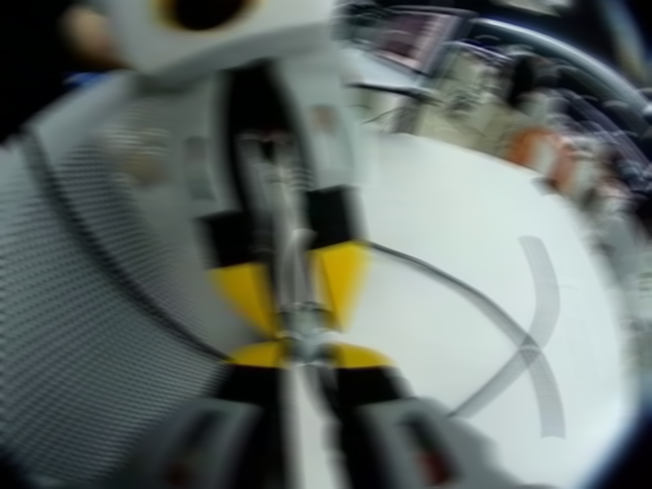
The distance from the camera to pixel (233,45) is 5.2 centimetres.
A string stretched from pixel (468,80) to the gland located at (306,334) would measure 558.2 centimetres.
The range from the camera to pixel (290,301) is 24.4 centimetres.
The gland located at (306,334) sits 11.3 centimetres from the camera.
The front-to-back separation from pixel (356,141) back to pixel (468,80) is 334.6 centimetres.
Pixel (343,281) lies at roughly 9.7 centimetres from the camera.
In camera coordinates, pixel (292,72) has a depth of 7.3 centimetres.
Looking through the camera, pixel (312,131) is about 8.2 centimetres away.
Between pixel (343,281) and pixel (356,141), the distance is 5.5 centimetres.
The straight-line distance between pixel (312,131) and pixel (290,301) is 19.4 centimetres.
